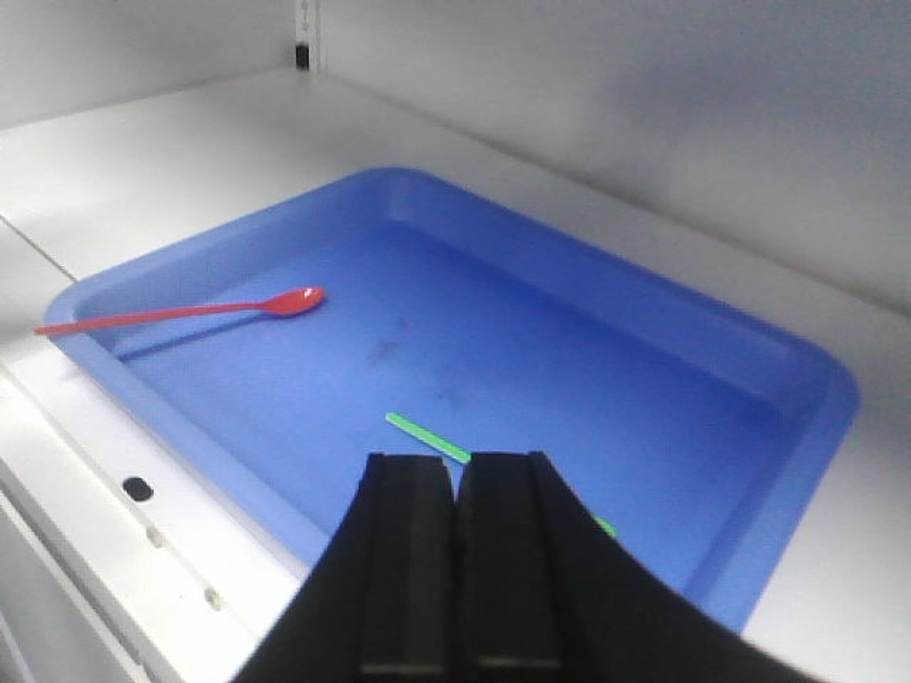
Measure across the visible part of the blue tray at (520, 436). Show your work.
Physical span ≈ 33.0 cm
Edges: (126, 263), (781, 550)
Span in the image = √((781 − 126)² + (550 − 263)²) = 715 px
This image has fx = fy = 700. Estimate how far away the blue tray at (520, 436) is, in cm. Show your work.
Distance from the camera = focal length × physical span / span in the image = 700 × 33.0 / 715 = 32.3 cm
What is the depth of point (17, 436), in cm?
31.7
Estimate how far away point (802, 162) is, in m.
0.463
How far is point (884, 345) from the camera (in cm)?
42.6
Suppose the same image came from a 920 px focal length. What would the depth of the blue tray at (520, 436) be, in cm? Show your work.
Distance from the camera = focal length × physical span / span in the image = 920 × 33.0 / 715 = 42.5 cm
